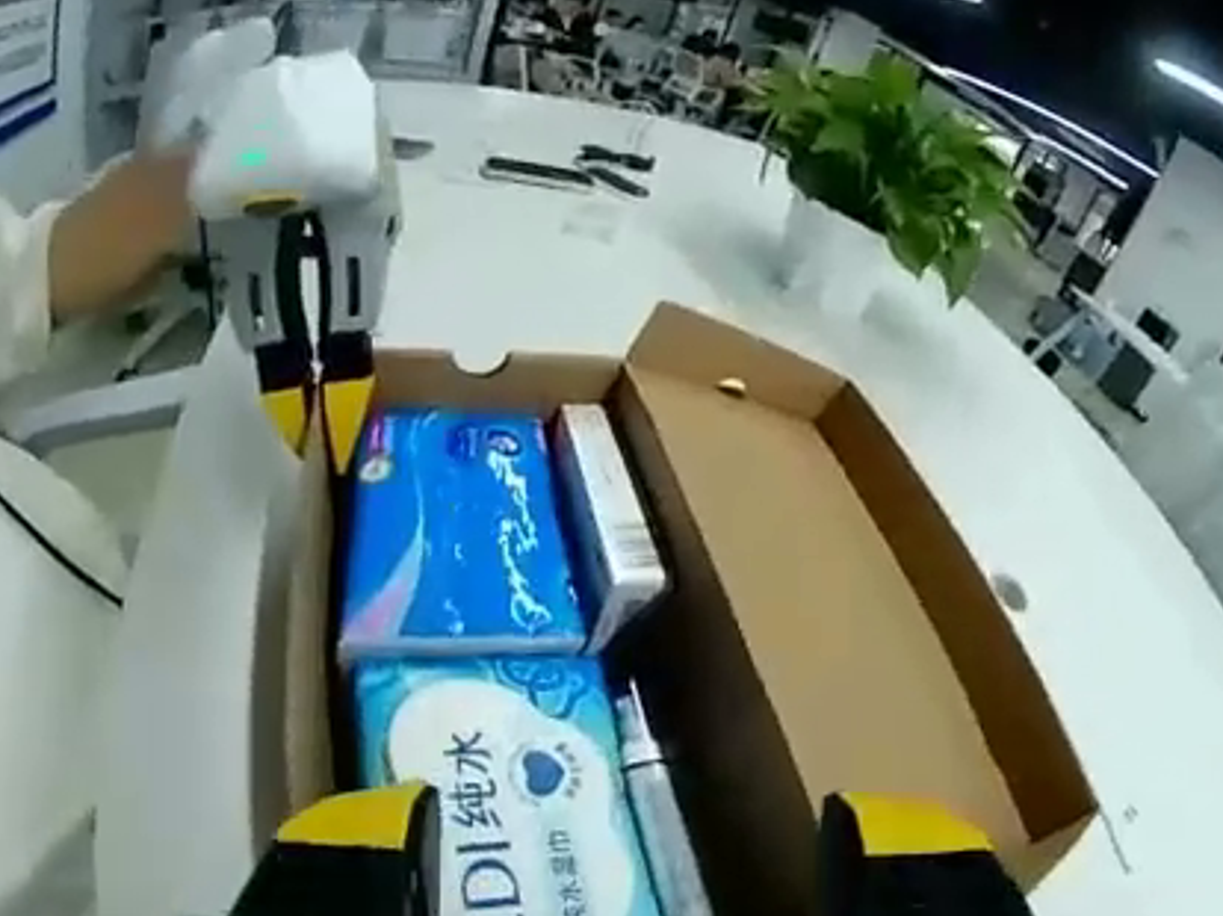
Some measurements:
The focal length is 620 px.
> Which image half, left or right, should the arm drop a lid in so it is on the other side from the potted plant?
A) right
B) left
B
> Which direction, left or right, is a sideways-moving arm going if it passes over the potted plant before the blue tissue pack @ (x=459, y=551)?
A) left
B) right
A
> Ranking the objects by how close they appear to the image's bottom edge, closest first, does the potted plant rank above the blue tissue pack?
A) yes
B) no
B
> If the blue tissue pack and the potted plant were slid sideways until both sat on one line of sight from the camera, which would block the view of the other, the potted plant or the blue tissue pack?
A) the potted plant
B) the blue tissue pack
B
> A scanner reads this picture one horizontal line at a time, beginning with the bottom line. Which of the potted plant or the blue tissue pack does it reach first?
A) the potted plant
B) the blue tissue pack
B
